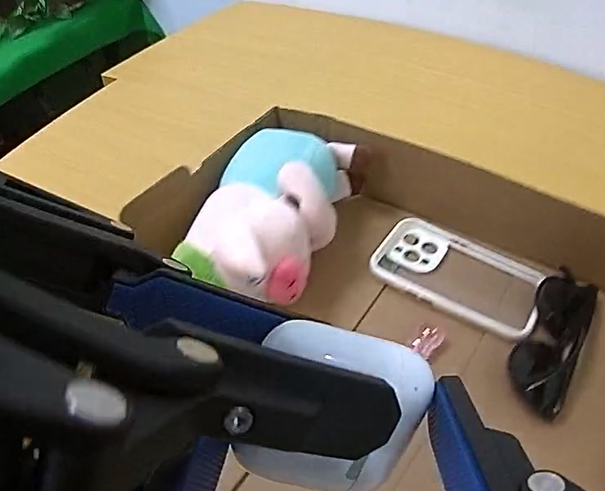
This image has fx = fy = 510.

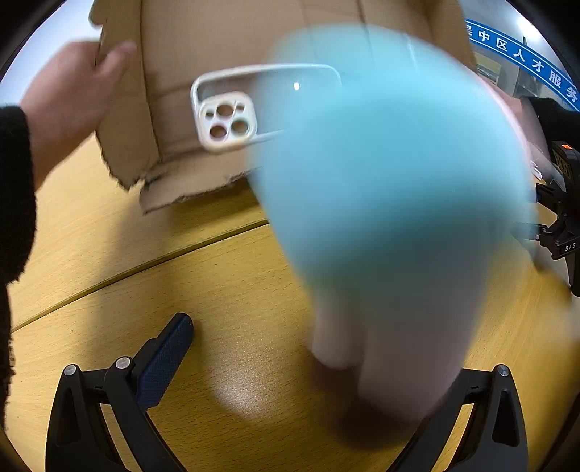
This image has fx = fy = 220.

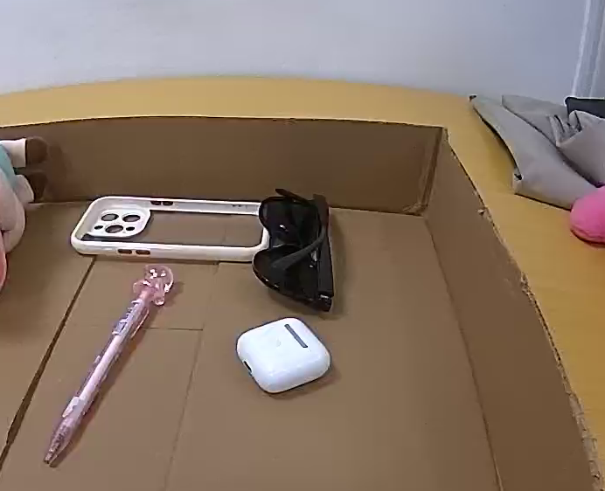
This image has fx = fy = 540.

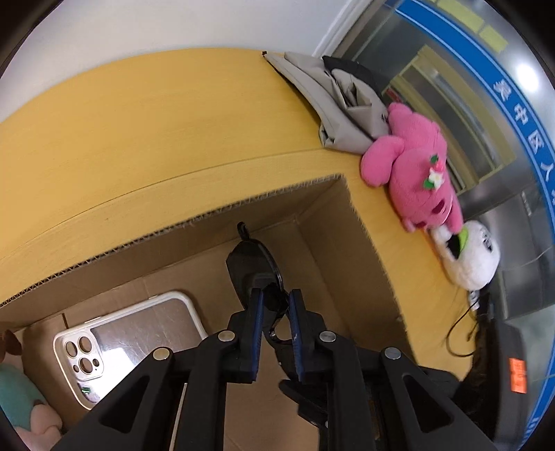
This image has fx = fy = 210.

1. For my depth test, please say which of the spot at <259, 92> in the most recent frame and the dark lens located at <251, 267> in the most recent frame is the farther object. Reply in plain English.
Of the two, the spot at <259, 92> in the most recent frame and the dark lens located at <251, 267> in the most recent frame, the farther is the spot at <259, 92> in the most recent frame.
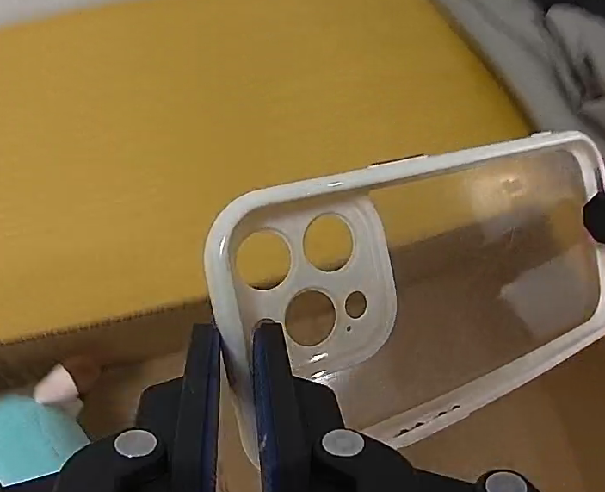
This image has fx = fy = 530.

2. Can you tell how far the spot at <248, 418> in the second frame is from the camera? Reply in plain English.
The camera is separated from the spot at <248, 418> in the second frame by 0.075 m.
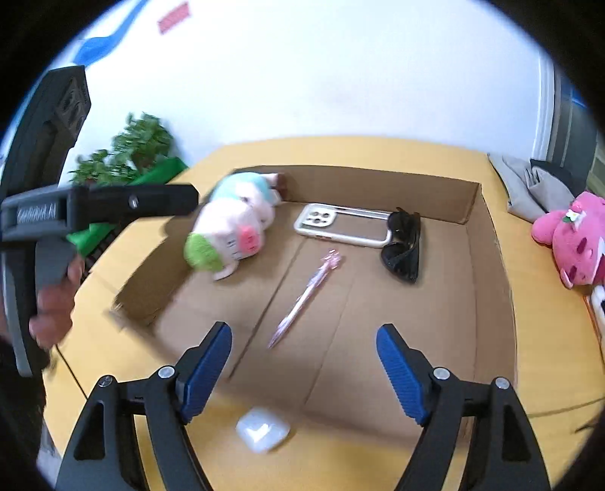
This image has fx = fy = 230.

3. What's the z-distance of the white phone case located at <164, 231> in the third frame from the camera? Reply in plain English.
The range from the camera to the white phone case located at <164, 231> in the third frame is 0.417 m.
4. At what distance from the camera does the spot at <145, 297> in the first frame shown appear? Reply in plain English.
From where the picture was taken, the spot at <145, 297> in the first frame shown is about 0.115 m away.
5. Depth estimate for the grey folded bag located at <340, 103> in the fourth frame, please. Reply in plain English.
The distance between the camera and the grey folded bag located at <340, 103> in the fourth frame comes out to 0.335 m.
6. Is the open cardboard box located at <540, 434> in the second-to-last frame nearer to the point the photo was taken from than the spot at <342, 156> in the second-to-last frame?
yep
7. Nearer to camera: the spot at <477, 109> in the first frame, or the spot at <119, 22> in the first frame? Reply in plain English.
Of the spot at <477, 109> in the first frame and the spot at <119, 22> in the first frame, nearest the camera position is the spot at <477, 109> in the first frame.
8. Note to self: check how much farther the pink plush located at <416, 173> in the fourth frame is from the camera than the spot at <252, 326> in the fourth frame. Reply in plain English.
The extra depth of the pink plush located at <416, 173> in the fourth frame over the spot at <252, 326> in the fourth frame is 0.179 m.
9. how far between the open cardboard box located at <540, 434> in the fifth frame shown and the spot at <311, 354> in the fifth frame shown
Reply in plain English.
distance from the open cardboard box located at <540, 434> in the fifth frame shown to the spot at <311, 354> in the fifth frame shown is roughly 0.314 m
